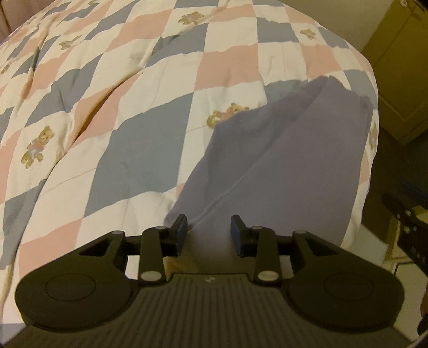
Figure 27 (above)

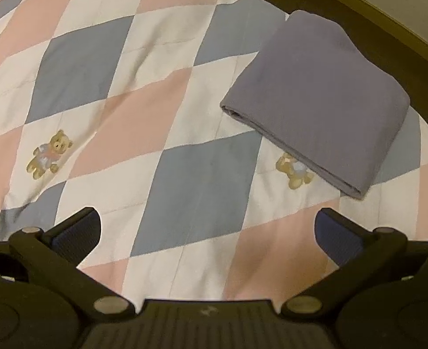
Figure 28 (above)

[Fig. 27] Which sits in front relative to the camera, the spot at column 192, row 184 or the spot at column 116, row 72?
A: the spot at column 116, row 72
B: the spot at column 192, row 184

B

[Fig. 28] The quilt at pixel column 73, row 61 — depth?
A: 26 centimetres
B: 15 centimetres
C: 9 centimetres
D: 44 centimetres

D

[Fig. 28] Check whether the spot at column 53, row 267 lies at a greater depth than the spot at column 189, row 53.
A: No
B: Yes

A

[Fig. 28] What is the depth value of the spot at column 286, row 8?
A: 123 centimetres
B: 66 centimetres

A

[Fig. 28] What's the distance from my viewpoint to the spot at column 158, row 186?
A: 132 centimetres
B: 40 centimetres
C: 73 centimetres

B

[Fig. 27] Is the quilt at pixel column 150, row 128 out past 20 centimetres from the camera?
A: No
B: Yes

B

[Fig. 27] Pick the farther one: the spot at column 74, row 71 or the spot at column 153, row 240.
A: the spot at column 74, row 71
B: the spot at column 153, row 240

A

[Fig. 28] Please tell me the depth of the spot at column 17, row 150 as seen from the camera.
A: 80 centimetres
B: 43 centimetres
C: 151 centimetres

B

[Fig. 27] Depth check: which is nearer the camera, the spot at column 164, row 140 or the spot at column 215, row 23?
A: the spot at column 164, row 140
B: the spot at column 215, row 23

A

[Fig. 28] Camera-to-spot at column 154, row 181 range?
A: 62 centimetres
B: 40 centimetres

B

